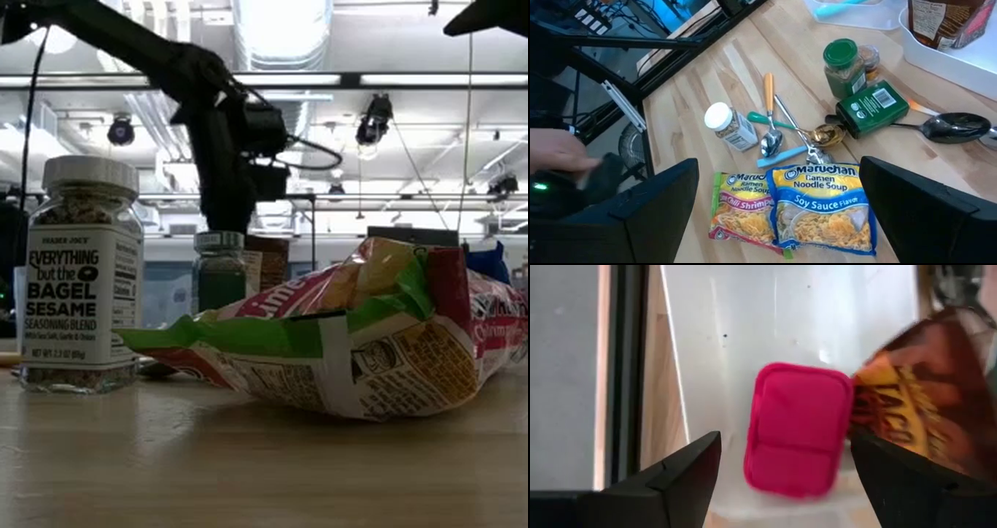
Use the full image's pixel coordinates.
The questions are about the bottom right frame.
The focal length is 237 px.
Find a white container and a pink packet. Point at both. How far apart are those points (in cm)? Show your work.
White container: at (720, 338), depth ≈ 19.9 cm
Pink packet: at (798, 429), depth ≈ 11.4 cm
Offset across the image ≈ 8.5 cm
Depth offset = 19.9 - 11.4 = 8.5 cm
Total distance = √(offset across the image² + depth offset²) = √(8.5² + 8.5²) = 12.0 cm
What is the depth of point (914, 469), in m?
0.068
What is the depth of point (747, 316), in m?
0.197
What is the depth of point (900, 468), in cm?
7.3
